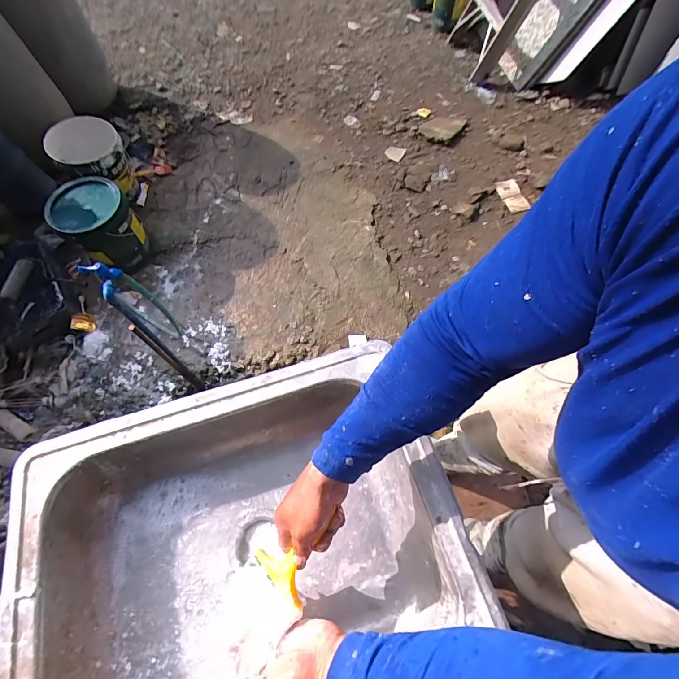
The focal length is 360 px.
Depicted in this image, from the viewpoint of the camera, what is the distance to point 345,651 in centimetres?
39.1

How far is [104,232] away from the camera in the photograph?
4.443 ft

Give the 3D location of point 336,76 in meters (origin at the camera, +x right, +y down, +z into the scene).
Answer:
(-0.017, -1.509, 2.053)

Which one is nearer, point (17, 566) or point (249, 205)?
point (17, 566)

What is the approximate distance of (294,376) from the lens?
1.975 ft

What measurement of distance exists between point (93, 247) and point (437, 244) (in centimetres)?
153.1

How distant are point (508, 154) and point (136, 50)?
210.2 centimetres

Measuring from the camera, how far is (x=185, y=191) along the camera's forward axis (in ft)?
5.662

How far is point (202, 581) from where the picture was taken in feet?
1.959

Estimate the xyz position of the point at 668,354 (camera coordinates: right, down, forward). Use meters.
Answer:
(0.184, 0.009, 0.199)

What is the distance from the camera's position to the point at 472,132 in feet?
7.245

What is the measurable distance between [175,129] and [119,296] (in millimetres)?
924

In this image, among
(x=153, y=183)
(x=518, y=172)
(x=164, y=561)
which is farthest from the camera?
(x=518, y=172)

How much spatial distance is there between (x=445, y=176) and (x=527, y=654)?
2.074 m

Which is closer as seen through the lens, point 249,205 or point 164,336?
point 164,336

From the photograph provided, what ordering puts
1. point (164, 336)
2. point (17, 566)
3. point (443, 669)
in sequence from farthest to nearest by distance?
point (164, 336)
point (17, 566)
point (443, 669)

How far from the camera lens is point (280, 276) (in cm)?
169.3

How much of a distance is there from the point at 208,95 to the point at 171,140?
302 millimetres

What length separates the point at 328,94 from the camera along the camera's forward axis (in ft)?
6.781

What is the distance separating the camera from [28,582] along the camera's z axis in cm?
48.7

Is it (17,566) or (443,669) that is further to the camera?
(17,566)

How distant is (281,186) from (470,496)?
165.0 centimetres

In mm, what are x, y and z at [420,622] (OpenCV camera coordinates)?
(121, 424, 537)
